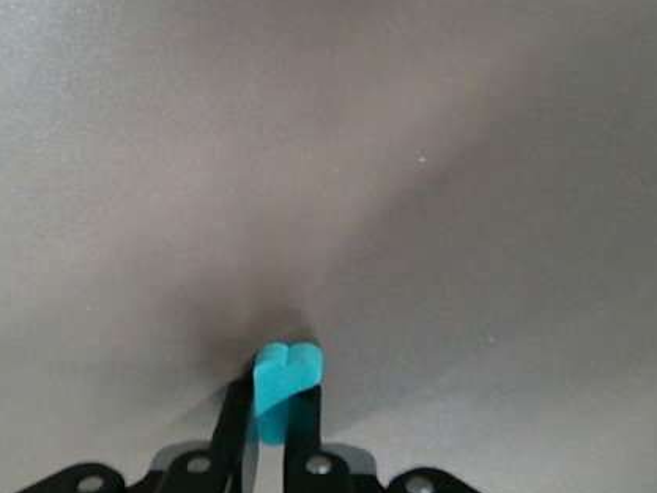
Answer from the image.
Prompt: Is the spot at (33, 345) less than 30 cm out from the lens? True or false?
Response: True.

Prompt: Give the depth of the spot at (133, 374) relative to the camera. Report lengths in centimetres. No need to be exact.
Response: Around 15 cm.

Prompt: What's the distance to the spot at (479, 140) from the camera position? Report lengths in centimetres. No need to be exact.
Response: Around 14 cm.

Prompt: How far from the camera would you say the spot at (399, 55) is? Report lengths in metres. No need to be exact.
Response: Around 0.13 m.

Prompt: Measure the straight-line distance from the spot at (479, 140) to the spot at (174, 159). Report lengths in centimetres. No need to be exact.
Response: Around 7 cm.

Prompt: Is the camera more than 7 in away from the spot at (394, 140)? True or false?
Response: False.

